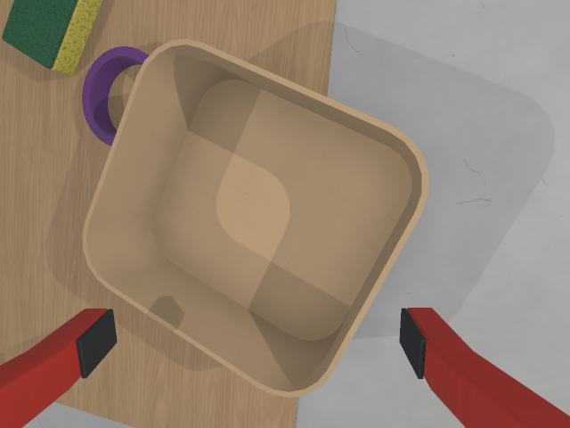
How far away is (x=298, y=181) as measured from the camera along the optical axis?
12.45 inches

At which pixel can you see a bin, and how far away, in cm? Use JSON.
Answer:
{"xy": [251, 213], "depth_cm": 33.1}

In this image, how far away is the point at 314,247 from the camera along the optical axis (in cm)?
31.7

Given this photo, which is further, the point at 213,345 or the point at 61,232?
the point at 61,232

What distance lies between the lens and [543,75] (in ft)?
0.867

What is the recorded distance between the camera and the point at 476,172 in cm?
28.2

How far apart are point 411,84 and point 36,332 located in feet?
1.588

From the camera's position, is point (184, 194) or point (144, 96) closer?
point (144, 96)

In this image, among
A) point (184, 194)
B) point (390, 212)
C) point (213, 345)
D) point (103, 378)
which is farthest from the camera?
point (103, 378)

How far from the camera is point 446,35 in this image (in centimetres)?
28.0

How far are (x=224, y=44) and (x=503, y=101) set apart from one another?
241 mm

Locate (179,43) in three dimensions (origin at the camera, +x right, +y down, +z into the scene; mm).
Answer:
(-73, -118, 246)

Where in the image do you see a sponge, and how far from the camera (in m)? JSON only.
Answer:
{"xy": [52, 30], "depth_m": 0.342}

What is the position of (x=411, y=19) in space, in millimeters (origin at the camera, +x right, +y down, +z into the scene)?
(101, -157, 286)

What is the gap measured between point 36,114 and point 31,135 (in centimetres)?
2.5

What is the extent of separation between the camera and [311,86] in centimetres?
31.0

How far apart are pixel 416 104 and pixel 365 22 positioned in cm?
8.1

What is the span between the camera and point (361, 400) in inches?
12.66

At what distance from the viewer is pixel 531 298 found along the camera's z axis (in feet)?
0.912
